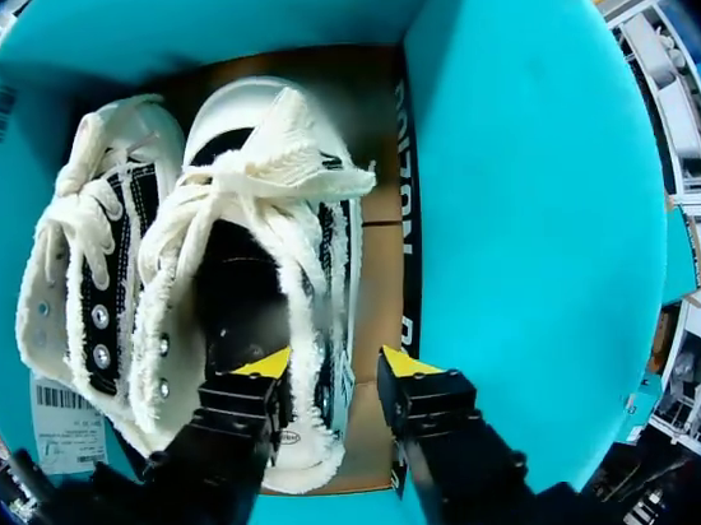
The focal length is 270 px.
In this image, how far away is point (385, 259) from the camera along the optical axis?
17.4 cm

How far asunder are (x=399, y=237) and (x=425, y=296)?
45 millimetres

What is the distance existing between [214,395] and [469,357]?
10.1 centimetres

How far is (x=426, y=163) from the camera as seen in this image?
13.4cm

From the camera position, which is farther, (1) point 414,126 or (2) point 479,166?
(1) point 414,126

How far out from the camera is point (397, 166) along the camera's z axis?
0.168 m

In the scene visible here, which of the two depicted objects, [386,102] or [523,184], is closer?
[523,184]

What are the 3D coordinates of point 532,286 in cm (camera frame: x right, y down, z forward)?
(5.6, 0.8, 6.9)

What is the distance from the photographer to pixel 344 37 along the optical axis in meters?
0.145

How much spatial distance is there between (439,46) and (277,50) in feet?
0.400

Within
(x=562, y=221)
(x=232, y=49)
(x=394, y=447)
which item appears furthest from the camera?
(x=394, y=447)

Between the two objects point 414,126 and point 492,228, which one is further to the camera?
point 414,126

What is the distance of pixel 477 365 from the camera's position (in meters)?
0.098

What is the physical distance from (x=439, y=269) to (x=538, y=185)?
2.88 inches

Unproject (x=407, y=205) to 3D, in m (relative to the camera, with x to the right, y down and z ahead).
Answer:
(0.035, -0.035, 0.161)

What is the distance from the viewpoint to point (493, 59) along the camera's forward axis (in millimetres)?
65

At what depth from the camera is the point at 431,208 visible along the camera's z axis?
133mm

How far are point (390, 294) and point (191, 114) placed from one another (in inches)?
7.78

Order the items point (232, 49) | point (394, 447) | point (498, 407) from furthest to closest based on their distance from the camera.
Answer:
point (394, 447) > point (232, 49) > point (498, 407)

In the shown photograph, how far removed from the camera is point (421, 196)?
0.471ft

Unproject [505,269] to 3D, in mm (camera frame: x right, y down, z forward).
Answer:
(53, 3, 81)

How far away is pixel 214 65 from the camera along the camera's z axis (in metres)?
0.147

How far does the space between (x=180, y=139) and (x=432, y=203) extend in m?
0.169
